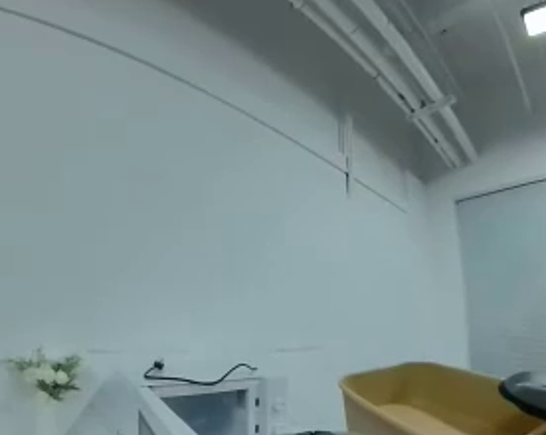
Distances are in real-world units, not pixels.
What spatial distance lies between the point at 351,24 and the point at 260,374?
198.0cm

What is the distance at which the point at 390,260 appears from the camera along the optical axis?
2160mm

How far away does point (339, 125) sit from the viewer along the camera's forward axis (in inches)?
86.27

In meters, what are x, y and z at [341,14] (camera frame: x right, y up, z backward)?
(0.355, 1.195, -1.604)

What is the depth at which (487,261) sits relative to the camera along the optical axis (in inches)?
91.70

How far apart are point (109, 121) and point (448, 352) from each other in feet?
9.917

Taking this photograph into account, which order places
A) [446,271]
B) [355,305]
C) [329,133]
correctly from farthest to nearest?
[446,271]
[329,133]
[355,305]

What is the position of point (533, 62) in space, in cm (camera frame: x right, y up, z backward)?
(264.0, 181.4, -239.6)

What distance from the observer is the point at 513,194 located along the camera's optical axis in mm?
2326

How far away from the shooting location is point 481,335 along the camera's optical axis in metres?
2.145

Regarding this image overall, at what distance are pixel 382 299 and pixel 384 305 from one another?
0.049 metres

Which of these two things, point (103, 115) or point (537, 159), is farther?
point (537, 159)

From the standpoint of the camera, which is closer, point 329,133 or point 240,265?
point 240,265

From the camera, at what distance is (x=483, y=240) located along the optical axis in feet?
7.927

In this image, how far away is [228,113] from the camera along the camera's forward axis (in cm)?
153.8

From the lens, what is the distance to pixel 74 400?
2.488 feet

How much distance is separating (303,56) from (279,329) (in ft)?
6.277

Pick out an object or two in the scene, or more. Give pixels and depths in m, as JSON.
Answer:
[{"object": "container", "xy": [446, 408], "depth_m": 0.205}]
